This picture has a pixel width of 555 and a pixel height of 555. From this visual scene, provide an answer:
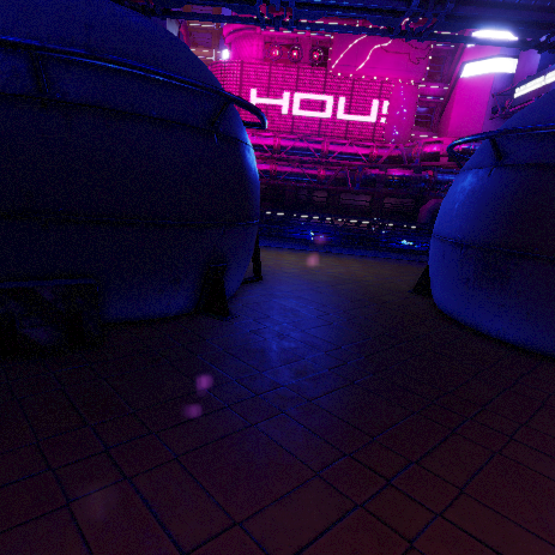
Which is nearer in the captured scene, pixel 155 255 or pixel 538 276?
pixel 155 255

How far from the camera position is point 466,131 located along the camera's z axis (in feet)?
127

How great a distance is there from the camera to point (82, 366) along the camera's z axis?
4.70 metres

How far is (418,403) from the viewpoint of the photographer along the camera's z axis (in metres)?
4.68

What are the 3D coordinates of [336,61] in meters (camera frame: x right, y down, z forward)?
(5.78, -21.29, 40.78)

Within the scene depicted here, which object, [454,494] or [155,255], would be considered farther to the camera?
[155,255]

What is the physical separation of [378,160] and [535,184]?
121 ft

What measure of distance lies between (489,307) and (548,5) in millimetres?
11808

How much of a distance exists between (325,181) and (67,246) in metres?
38.4

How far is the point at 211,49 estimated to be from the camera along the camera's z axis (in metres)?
68.3

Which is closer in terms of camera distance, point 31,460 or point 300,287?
point 31,460

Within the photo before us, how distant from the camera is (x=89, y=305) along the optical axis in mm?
5308

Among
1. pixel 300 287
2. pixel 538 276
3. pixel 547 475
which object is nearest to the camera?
pixel 547 475

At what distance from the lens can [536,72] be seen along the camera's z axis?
32865mm

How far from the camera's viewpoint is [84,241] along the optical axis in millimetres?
5528

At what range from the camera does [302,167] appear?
43.3 metres

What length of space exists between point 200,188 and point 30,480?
15.8ft

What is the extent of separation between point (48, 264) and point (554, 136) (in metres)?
8.49

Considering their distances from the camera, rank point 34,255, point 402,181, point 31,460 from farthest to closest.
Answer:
point 402,181, point 34,255, point 31,460

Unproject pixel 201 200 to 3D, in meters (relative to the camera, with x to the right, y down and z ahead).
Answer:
(-1.27, -1.25, 6.52)

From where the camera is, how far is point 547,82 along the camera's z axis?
95.8ft

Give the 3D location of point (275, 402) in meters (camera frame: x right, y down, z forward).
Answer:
(-0.03, 1.46, 4.34)

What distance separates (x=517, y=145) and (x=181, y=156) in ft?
20.3
